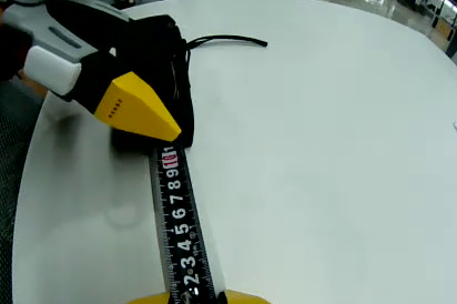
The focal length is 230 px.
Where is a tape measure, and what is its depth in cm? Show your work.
Location: (184, 256)
Opposite edges: (159, 238), (200, 228)
Size in the image = sqrt((200 - 159)^2 + (238 - 228)^2) = 42 px
True size ≈ 2.4 cm
Distance = focal length * true size / size in the image = 230 * 2.4 / 42 = 13.1 cm
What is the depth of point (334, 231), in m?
0.142
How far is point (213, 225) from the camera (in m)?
0.149
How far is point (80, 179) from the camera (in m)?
0.171
